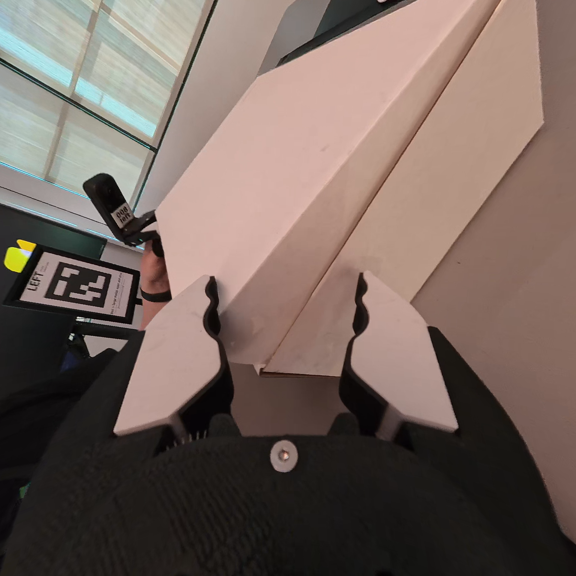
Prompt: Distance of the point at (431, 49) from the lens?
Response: 4.3 inches.

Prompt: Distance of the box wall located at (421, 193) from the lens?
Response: 5.6 inches.

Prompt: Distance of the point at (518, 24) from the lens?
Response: 4.7 inches.

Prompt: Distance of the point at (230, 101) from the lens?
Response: 98.8 inches.

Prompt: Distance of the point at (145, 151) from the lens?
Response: 94.7 inches.

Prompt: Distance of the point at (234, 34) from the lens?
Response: 91.0 inches.

